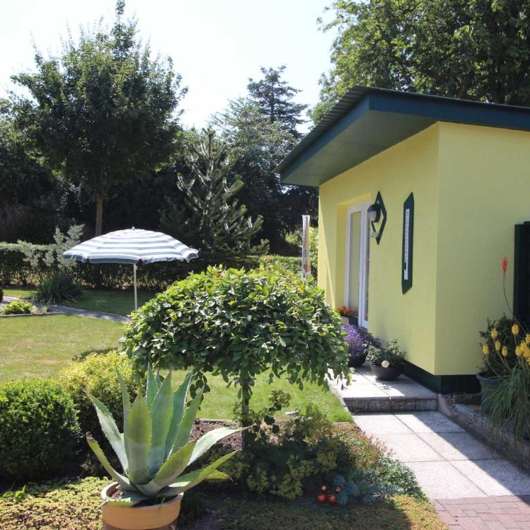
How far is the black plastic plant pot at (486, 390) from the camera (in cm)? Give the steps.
Edges: (481, 373), (481, 403)
Actual size ≈ 29.3 cm
Size in pixels = 403 − 373 = 30 px
Focal length ≈ 550 px
Distance from the camera = focal length × actual size / size in pixels = 550 × 29.3 / 30 = 537.2 cm
